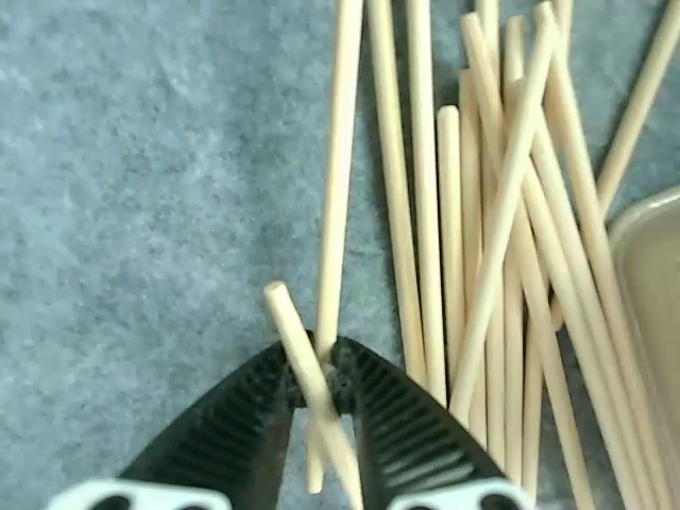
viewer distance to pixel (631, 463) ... 15.7 cm
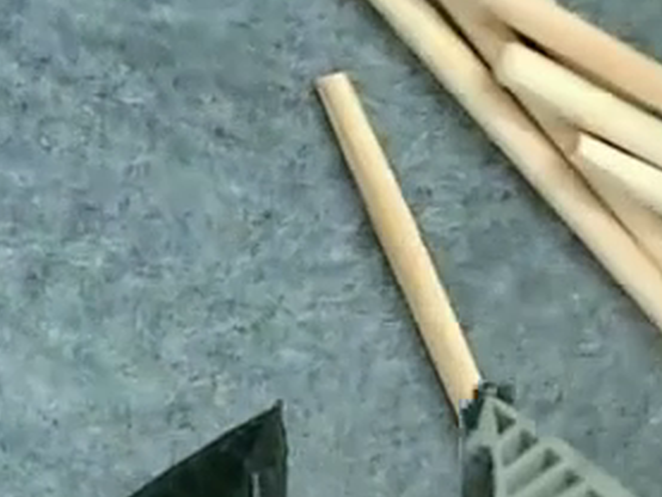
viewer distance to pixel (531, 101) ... 14.5 cm
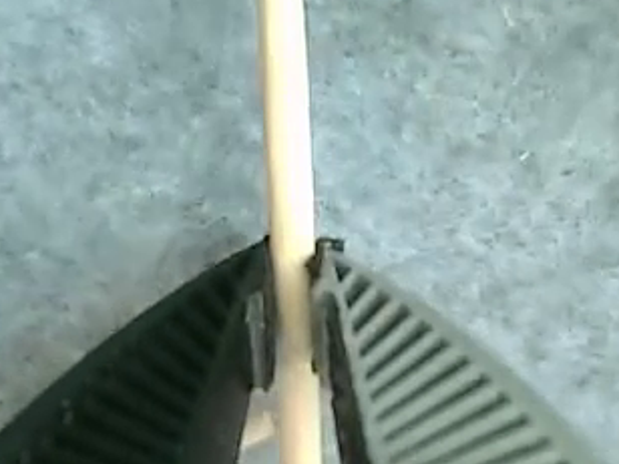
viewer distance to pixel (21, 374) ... 14.5 cm
